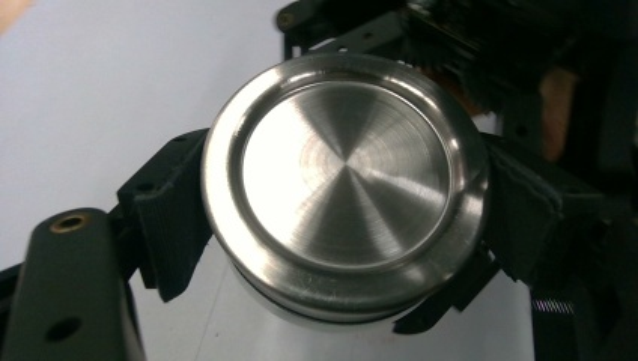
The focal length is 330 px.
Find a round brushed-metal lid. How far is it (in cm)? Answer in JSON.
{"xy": [343, 167], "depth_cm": 8.3}
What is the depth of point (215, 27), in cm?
33.1
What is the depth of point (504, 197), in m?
0.08
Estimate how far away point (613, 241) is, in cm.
6.3
